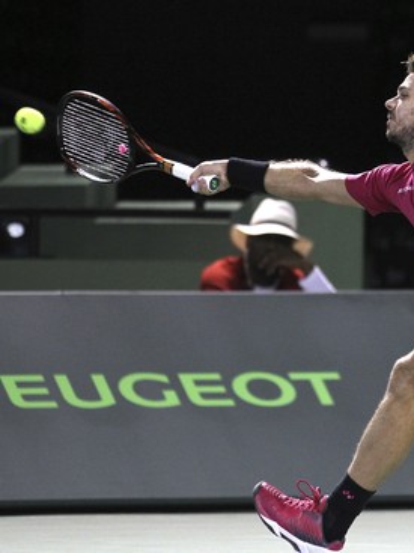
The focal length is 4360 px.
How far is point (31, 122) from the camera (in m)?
16.023
